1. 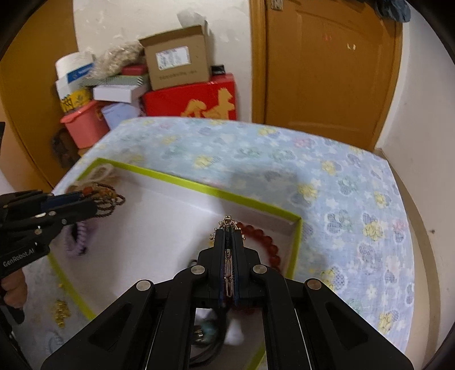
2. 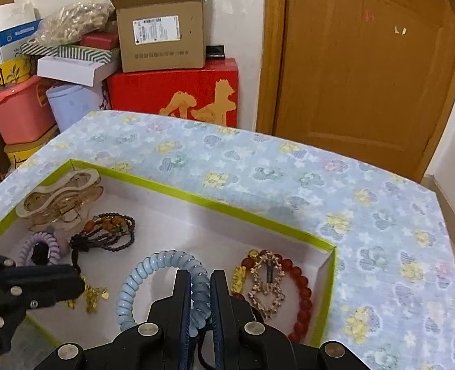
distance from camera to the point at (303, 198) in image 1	178 millimeters
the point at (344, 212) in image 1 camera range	161 millimeters
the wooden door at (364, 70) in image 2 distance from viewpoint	782 millimeters
